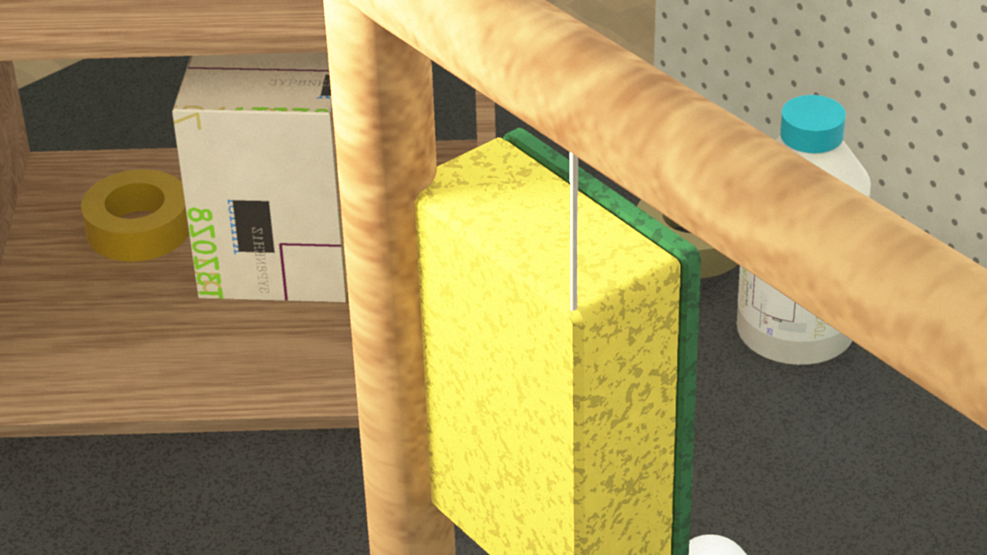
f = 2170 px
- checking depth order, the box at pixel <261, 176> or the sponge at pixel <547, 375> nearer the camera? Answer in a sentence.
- The sponge sits closer.
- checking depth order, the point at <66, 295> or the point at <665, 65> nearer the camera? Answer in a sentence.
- The point at <66, 295> sits closer.
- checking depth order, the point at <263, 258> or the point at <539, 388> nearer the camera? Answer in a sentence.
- The point at <539, 388> sits closer.
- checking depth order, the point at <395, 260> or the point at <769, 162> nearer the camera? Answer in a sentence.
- The point at <769, 162> sits closer.
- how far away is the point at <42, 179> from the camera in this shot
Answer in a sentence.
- It's roughly 47.5 inches from the lens.
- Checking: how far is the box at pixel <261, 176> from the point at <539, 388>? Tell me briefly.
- Somewhere around 21.5 inches.
